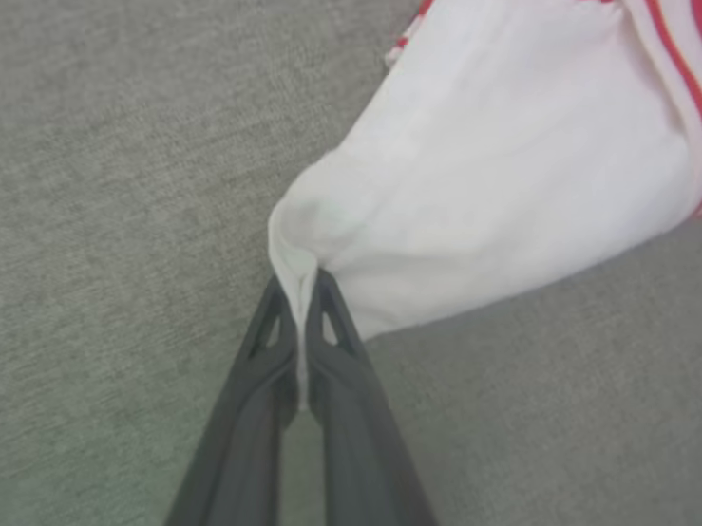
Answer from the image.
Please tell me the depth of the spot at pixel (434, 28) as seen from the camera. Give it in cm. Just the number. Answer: 12.0
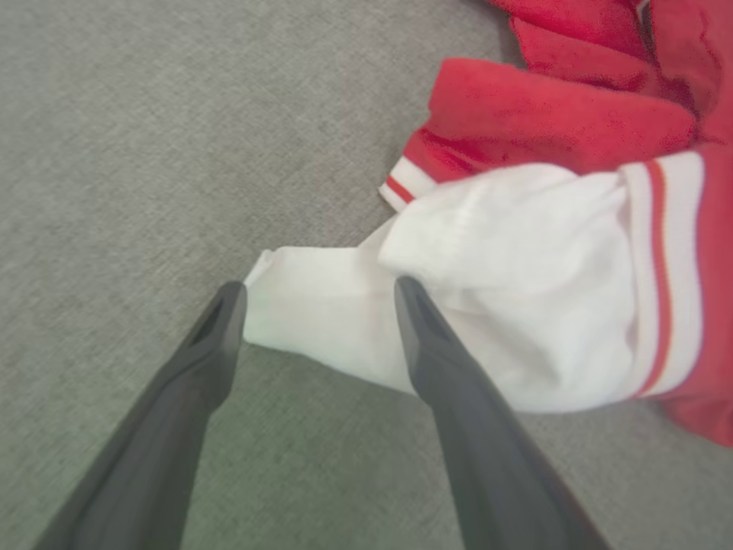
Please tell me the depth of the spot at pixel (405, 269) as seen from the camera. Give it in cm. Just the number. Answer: 10.1
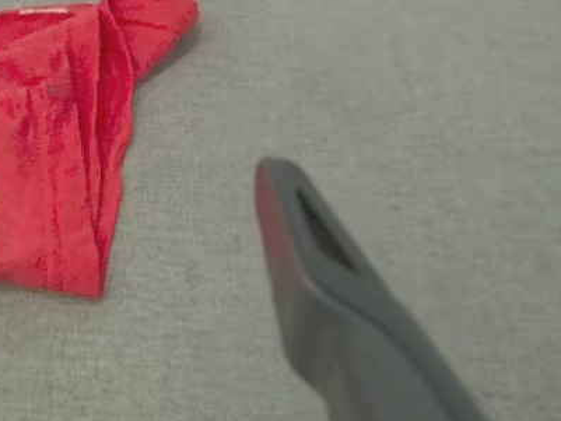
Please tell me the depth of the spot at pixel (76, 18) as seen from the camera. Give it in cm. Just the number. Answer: 27.8
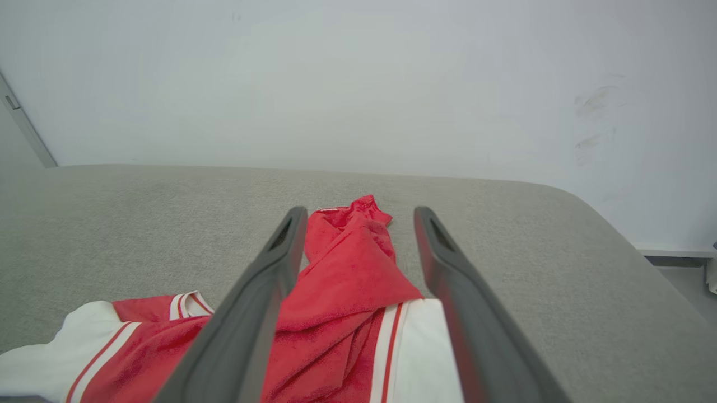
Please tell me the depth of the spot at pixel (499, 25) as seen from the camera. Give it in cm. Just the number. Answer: 50.1
